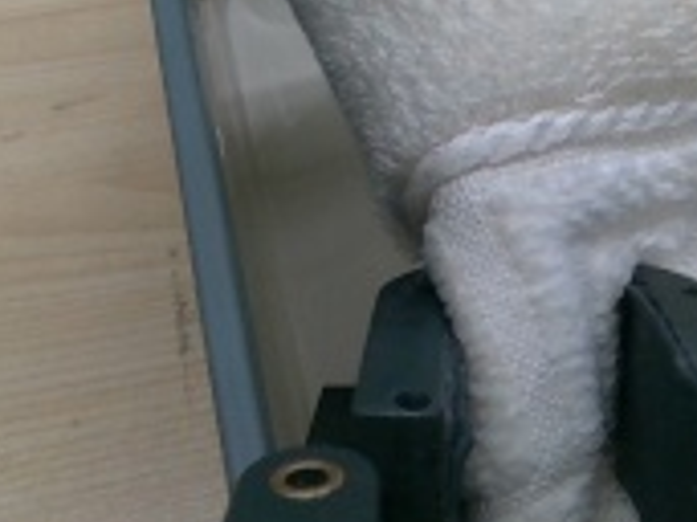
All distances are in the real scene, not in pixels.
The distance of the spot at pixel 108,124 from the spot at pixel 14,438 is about 89 millimeters.
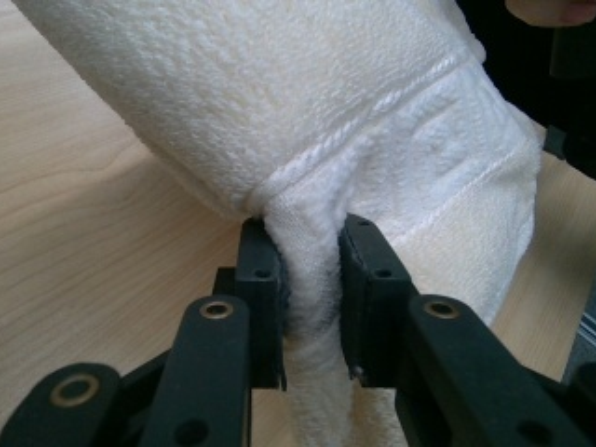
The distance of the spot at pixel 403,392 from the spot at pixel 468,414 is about 26 millimeters.
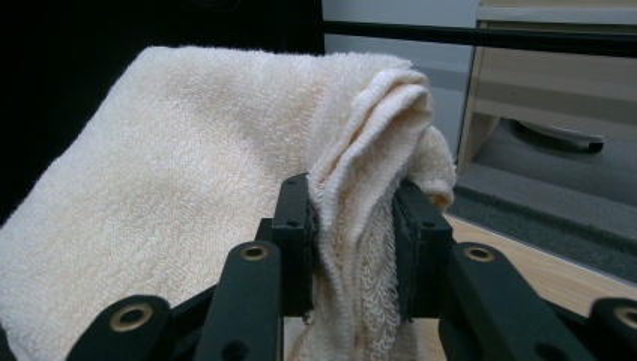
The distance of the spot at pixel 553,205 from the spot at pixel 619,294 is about 1084 millimeters.
